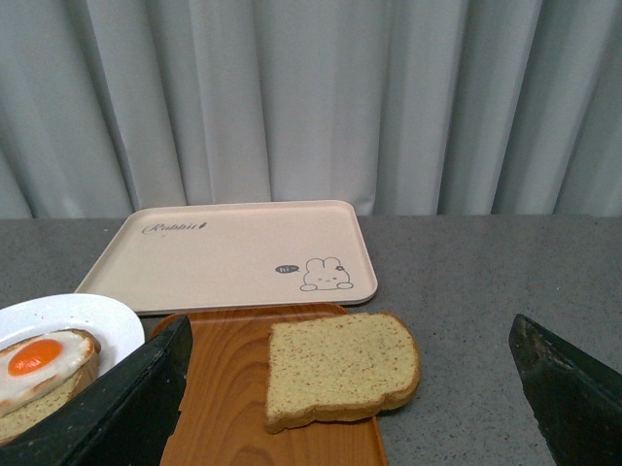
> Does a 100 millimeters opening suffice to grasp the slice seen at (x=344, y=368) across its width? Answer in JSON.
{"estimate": false}
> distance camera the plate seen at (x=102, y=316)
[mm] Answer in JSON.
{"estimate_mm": 428}
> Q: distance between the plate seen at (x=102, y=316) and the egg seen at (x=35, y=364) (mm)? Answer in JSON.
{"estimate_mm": 87}
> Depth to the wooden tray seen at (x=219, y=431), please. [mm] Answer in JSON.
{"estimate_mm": 332}
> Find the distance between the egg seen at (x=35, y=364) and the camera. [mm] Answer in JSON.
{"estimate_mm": 348}
